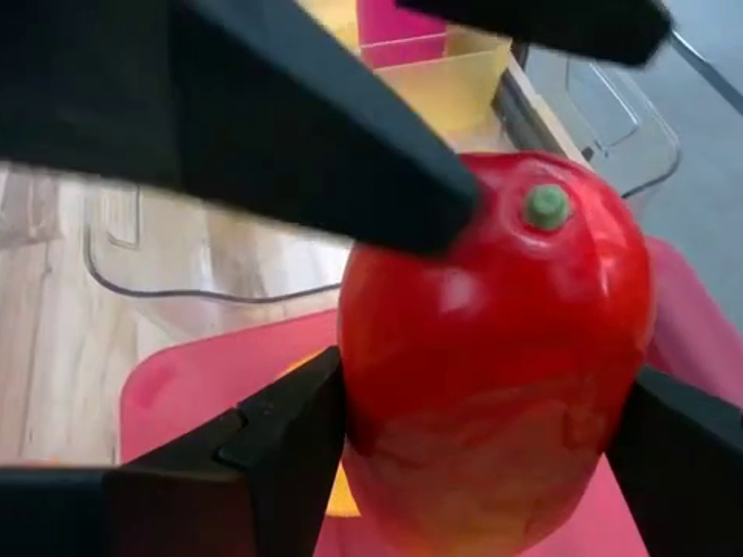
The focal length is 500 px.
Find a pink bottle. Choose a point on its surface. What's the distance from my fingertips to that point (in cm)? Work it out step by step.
Where the fingertips would meet: at (471, 365), depth ≈ 10.9 cm
Pink bottle: at (403, 37), depth ≈ 38.6 cm
Ahead = object depth − fingertip depth = 38.6 − 10.9 = 27.7 cm
Right of the fingertips ≈ -2.6 cm
Down from the fingertips ≈ -20.6 cm
Distance = √(ahead² + right² + down²) = √(27.7² + (-2.6)² + (-20.6)²) = 34.6 cm
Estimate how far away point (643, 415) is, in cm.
8.2
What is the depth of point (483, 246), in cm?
6.7
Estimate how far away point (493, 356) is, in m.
0.069
